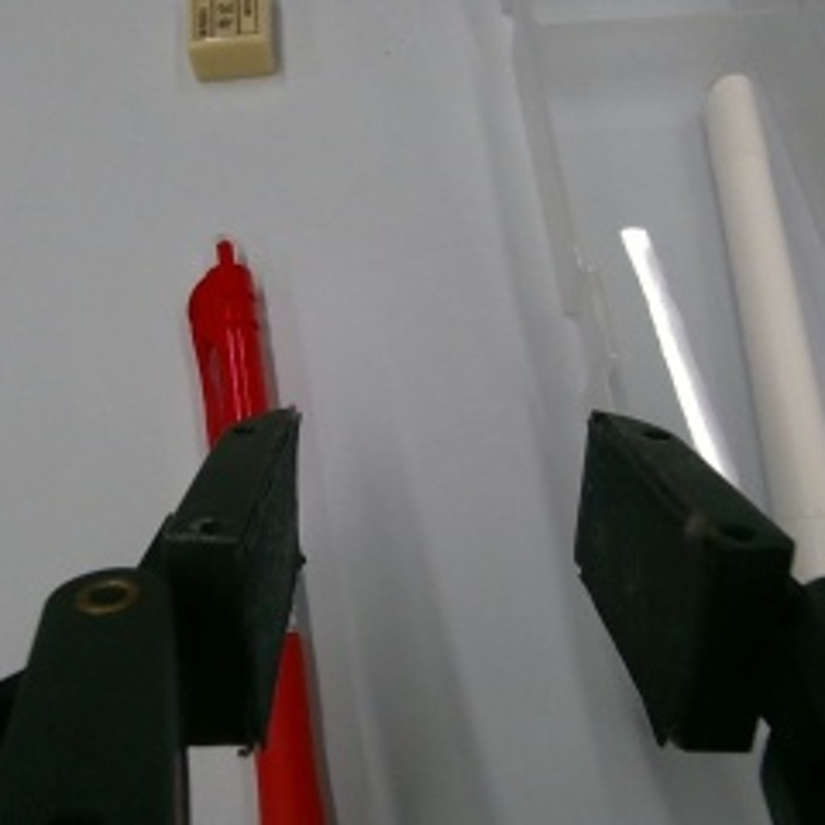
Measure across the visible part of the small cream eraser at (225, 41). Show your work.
True size: about 2.2 cm
Edges: (190, 41), (273, 41)
Size in the image = 273 - 190 = 83 px
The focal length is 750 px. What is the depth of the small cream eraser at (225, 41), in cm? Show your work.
Distance = focal length * true size / size in the image = 750 * 2.2 / 83 = 19.9 cm
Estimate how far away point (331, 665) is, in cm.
15.0
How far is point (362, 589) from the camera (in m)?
0.156
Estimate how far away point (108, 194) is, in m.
0.200
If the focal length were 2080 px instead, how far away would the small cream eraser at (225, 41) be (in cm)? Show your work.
Distance = focal length * true size / size in the image = 2080 * 2.2 / 83 = 55.1 cm
